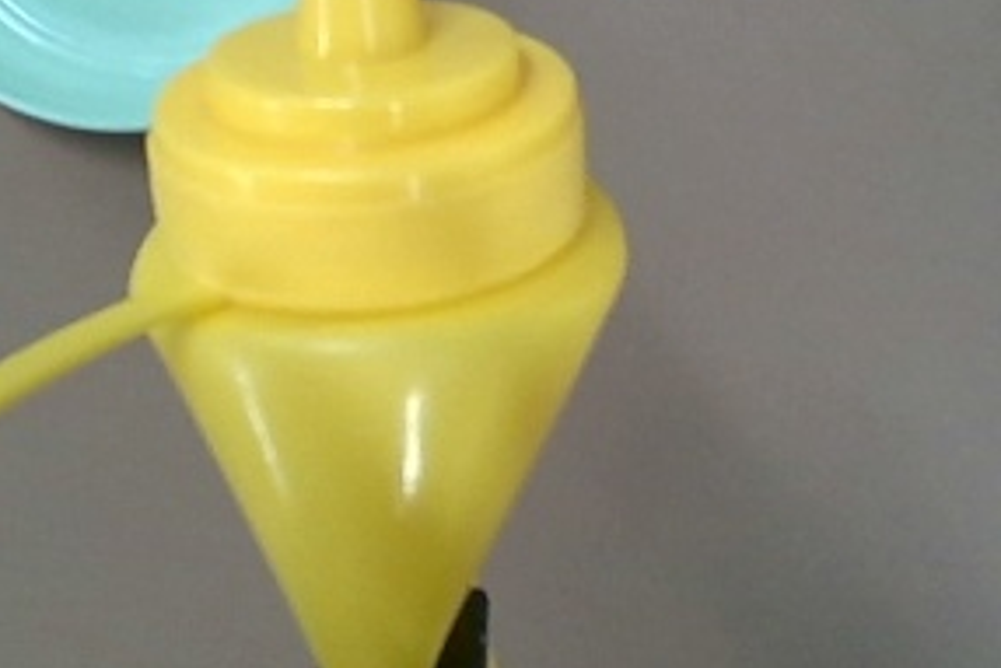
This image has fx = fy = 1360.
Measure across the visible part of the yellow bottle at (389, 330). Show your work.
Physical size ≈ 3.8 cm
Endpoints: (189, 402), (620, 248)
Size in pixels = sqrt((620 - 189)^2 + (402 - 248)^2) = 458 px
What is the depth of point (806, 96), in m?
0.41
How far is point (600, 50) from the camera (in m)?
0.41
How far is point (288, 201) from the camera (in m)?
0.10
